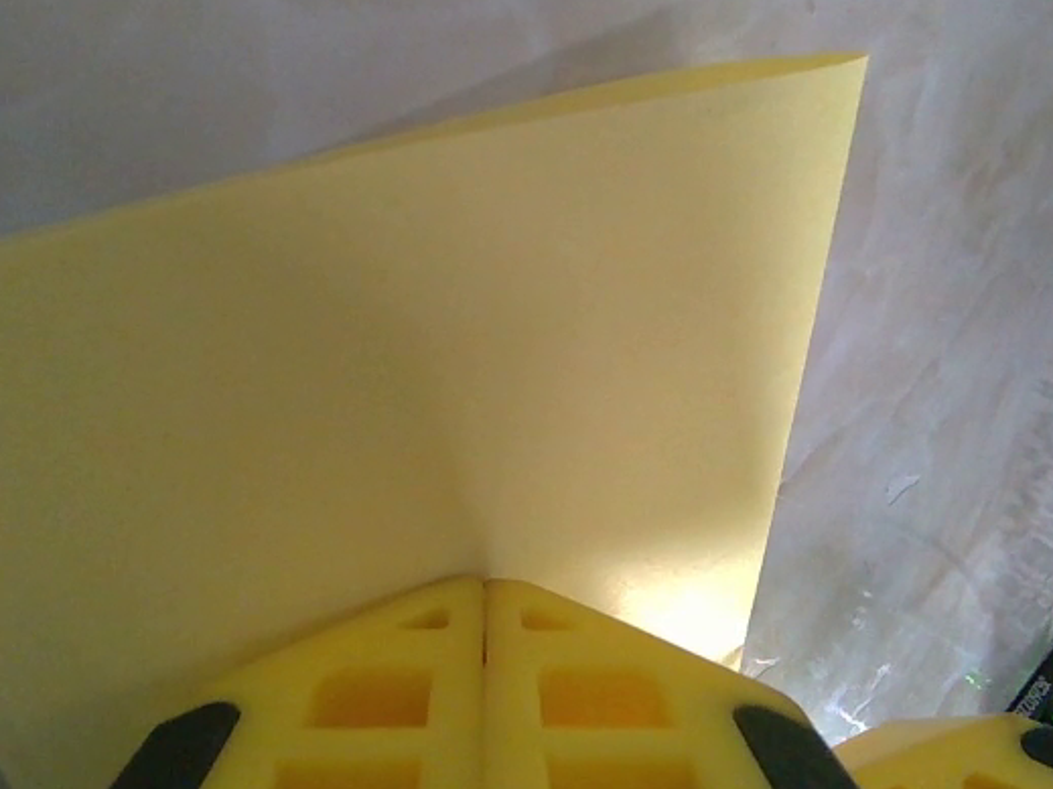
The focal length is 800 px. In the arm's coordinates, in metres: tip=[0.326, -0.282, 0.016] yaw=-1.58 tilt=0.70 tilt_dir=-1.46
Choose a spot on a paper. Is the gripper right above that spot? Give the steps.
Paper: at (370, 384)
Spot straight below the gripper: (479, 616)
Gap right in the image ~ -0.014 m
Gap up in the image ~ 0.035 m
Image right, in the arm's axes = (cos(yaw), sin(yaw)) = (cos(-1.58), sin(-1.58)) = (-0.009, -1.000)
Image up, in the arm's axes = (-sin(yaw), cos(yaw)) = (1.000, -0.009)
Move = gap right * image right + gap up * image up = -0.014 * (-0.009, -1.000) + 0.035 * (1.000, -0.009) = (0.035, 0.014) m
Target = tip + move = (0.326, -0.282) + (0.035, 0.014) = (0.361, -0.268) m
Length of the move = sqrt(0.035**2 + 0.014**2) = 0.038 m
Lined up (within 0.02 m)? 0.038 >= 0.02, so no
